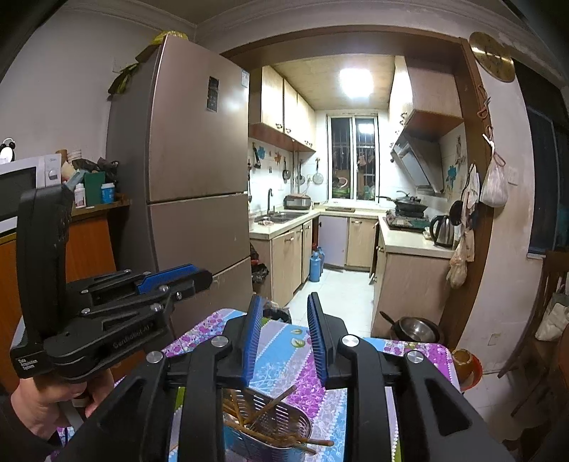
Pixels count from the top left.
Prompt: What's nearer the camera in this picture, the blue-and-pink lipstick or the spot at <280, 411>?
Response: This photo doesn't show any blue-and-pink lipstick.

Prompt: Give a pixel on a metal utensil holder, and its distance along the optical axis in meters.
Response: <280, 426>, 0.3 m

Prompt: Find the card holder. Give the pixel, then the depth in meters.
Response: I can't find the card holder in this picture.

Prompt: Is the spot at <402, 214> further away from the camera than the spot at <441, 230>? Reply YES or NO.
Response: YES

Prompt: What distance separates the spot at <403, 232> from the camera? [meters] No need to be exact.
Response: It's roughly 1.6 m from the lens.

